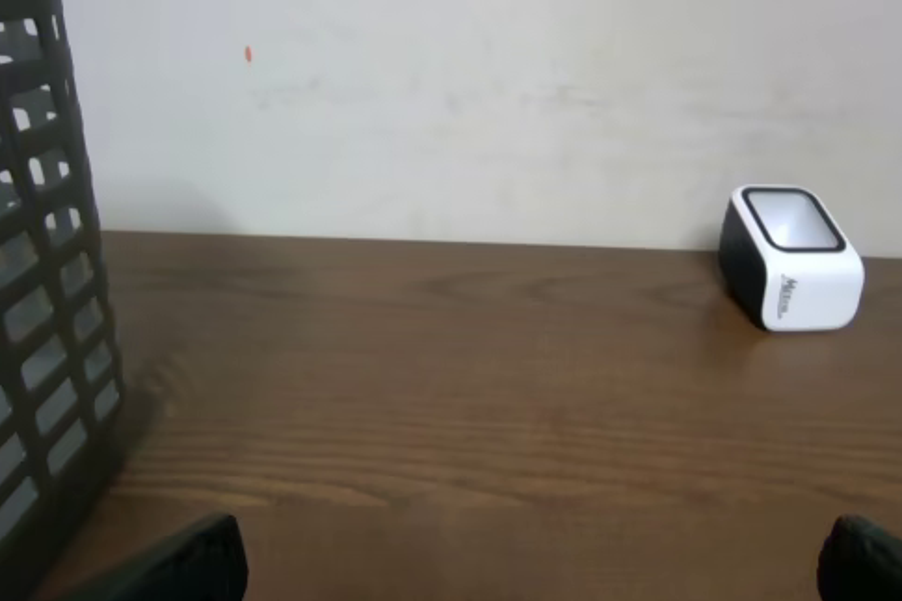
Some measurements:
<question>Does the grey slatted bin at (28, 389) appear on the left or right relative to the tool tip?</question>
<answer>left</answer>
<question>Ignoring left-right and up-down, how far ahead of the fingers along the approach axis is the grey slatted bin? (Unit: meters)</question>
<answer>0.125 meters</answer>
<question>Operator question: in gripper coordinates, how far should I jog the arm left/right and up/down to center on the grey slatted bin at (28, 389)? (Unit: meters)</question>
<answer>0.191 meters left, 0.047 meters down</answer>
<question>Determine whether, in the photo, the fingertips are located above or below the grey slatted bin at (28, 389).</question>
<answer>below</answer>
